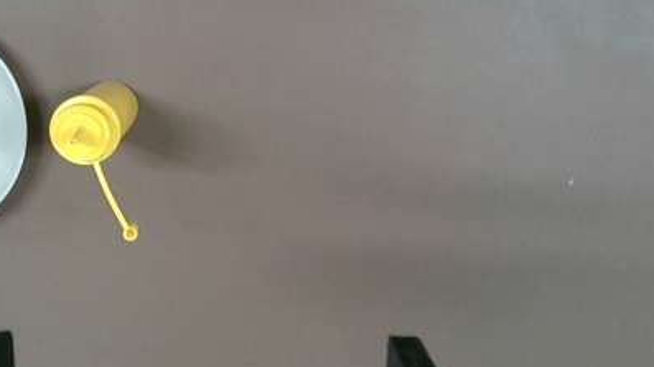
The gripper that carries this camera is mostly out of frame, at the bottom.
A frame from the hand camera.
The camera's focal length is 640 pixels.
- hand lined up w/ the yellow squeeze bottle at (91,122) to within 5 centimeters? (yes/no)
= no
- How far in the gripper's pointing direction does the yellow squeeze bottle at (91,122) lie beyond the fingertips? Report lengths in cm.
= 26.2
